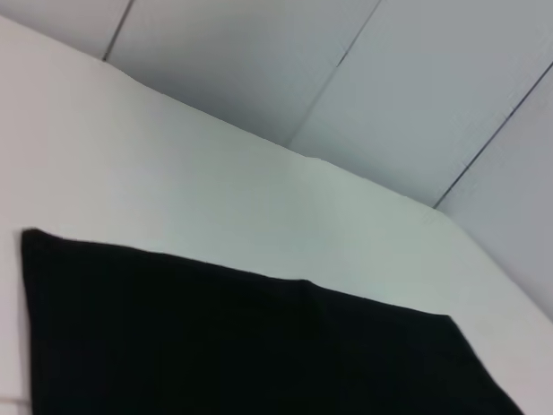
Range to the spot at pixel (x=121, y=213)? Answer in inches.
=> 19.5 in, roughly.
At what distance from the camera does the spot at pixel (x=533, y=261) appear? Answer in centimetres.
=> Estimated at 102.5 cm.
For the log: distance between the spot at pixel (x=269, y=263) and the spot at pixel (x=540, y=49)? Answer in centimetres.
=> They're about 79.2 cm apart.
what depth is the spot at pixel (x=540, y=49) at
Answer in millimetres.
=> Roughly 1060 mm from the viewpoint.
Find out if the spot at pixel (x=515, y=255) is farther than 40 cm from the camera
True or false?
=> True.
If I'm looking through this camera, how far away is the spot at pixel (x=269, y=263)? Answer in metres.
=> Approximately 0.573 m.
